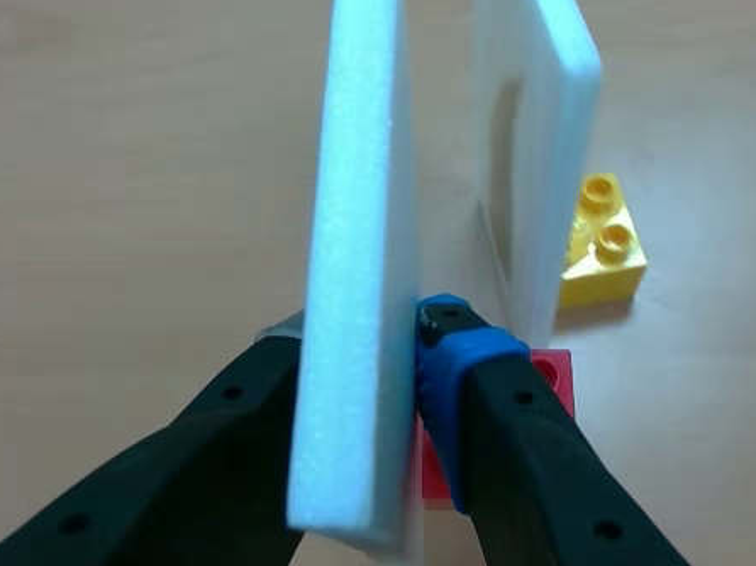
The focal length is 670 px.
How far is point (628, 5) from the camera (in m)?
0.260
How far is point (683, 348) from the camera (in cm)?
20.2
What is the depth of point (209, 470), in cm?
7.9
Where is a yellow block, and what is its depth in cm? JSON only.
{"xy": [604, 261], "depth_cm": 18.4}
